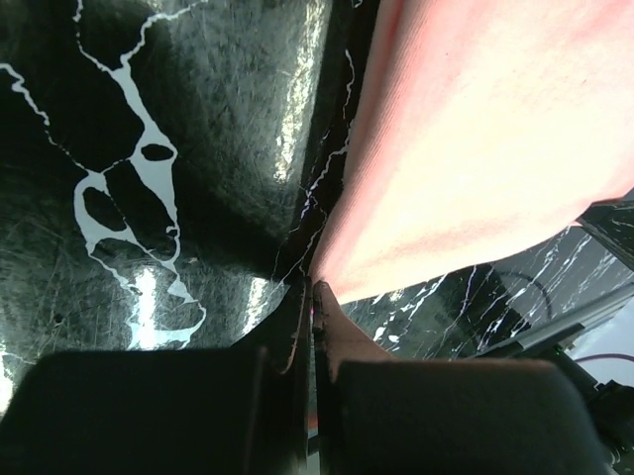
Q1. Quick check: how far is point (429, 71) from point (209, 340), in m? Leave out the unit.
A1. 0.119

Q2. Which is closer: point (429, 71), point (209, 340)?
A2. point (429, 71)

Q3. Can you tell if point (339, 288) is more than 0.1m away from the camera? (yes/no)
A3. yes

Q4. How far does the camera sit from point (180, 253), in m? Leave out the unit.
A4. 0.116

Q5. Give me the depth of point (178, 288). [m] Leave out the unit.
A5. 0.124

